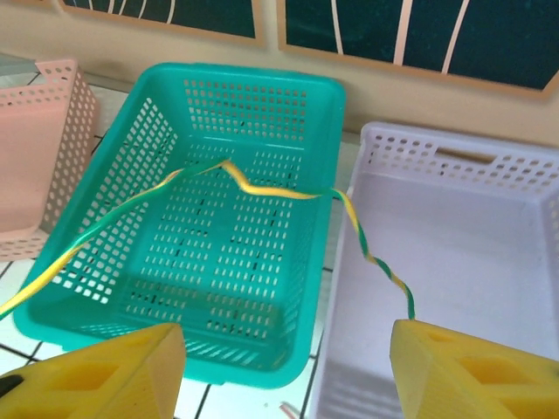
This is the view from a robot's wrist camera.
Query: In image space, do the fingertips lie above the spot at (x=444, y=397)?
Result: Yes.
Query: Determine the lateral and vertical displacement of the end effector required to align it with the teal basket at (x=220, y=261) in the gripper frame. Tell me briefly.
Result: Go 7.5 cm to the left and 17.0 cm down.
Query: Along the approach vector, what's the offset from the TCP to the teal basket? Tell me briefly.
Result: 28.5 cm in the pointing direction.
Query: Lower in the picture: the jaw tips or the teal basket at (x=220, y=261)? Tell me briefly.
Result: The jaw tips are lower in the picture.
